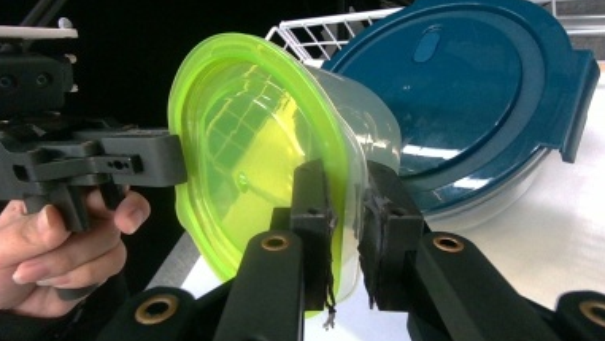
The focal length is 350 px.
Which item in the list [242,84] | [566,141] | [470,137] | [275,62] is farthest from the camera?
[470,137]

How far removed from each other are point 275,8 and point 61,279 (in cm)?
129.8

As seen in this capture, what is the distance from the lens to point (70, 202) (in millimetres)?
186

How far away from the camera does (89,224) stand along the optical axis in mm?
200

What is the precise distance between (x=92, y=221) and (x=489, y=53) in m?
0.254

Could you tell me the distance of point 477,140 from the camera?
158 mm

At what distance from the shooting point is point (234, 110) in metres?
0.127

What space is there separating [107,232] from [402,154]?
192mm

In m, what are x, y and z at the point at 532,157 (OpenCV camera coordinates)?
(0.098, -0.005, 0.144)

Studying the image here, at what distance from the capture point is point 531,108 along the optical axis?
0.153 metres

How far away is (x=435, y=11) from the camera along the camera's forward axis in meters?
0.217

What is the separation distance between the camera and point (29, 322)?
248mm

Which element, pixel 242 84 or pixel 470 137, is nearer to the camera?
pixel 242 84

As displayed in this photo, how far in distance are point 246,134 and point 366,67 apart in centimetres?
12.9

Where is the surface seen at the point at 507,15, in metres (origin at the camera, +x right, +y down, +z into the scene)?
(0.112, -0.085, 0.187)

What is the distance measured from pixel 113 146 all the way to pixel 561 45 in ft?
0.715

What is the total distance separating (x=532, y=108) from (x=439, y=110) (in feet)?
0.136

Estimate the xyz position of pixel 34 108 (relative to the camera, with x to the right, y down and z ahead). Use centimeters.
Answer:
(-16.3, -3.8, 21.1)

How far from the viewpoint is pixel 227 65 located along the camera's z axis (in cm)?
11.9

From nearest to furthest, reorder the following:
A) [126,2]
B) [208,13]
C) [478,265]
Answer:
[478,265] → [126,2] → [208,13]

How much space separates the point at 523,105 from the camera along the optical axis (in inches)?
6.14

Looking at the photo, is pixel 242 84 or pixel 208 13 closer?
pixel 242 84

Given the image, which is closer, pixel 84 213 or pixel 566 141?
pixel 566 141
